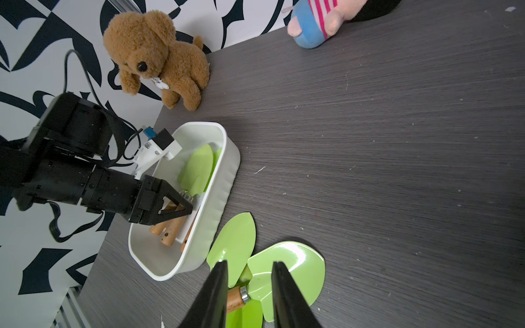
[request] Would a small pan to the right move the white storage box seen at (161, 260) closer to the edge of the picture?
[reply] yes
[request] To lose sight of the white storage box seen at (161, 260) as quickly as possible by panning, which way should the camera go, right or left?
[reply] right
